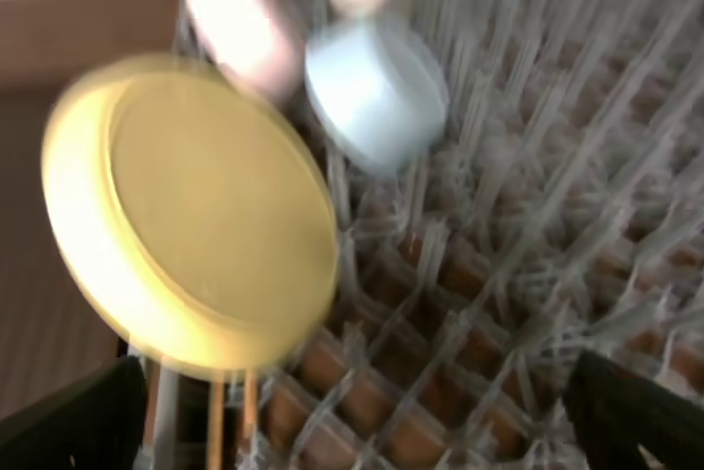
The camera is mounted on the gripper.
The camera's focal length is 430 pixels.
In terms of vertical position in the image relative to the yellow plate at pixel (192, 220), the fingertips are further down.
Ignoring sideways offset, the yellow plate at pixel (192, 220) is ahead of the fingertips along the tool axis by 11.4 centimetres.
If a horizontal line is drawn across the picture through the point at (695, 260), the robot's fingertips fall below it.
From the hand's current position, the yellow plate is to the left.
